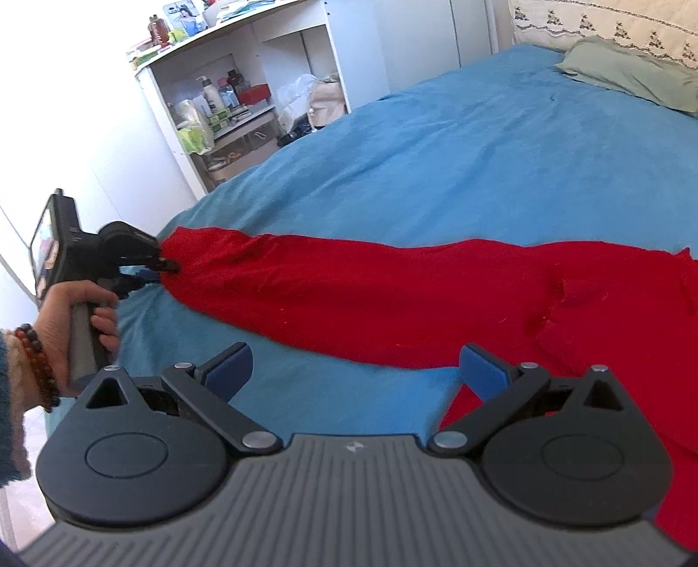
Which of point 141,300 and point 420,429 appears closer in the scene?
point 420,429

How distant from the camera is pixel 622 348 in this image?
187 millimetres

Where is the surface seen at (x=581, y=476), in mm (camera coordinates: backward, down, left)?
(-40, 37, -40)

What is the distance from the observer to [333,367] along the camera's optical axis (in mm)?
254

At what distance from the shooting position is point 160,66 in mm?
770

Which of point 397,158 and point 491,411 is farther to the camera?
point 397,158

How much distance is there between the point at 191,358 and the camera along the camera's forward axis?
0.937ft

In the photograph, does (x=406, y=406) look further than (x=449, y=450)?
Yes

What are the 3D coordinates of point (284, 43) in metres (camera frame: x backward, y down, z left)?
(-0.873, -0.761, 0.247)

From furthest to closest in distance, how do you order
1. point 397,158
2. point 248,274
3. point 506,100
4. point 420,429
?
point 506,100
point 397,158
point 248,274
point 420,429

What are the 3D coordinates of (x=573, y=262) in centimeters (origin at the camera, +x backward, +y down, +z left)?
(-27.3, -1.0, -21.0)

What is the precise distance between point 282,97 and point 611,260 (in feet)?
3.43

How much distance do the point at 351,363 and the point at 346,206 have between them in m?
0.21

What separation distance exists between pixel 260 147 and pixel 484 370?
104.8 cm

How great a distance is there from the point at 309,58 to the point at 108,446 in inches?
46.58

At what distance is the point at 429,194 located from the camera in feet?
1.26

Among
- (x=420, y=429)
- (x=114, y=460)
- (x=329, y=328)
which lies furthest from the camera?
(x=329, y=328)

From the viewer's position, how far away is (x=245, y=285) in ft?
1.07

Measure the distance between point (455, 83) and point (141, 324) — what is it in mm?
791

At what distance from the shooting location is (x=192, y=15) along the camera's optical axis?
77.0 centimetres

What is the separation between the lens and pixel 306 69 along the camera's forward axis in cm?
96.4

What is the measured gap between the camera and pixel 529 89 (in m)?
0.63

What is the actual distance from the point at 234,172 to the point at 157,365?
2.655ft
